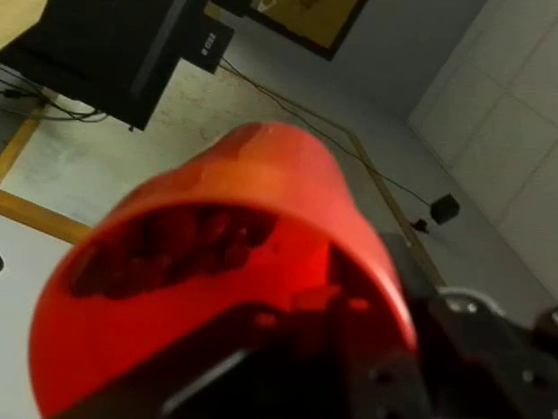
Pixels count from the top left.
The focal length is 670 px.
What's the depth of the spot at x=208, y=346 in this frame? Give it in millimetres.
111 millimetres

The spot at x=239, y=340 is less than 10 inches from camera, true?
yes

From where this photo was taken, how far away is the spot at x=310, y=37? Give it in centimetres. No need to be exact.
325 centimetres

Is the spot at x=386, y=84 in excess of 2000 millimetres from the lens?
yes

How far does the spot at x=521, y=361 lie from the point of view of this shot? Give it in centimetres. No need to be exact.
10 centimetres

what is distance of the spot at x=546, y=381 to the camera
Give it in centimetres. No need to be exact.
10 centimetres

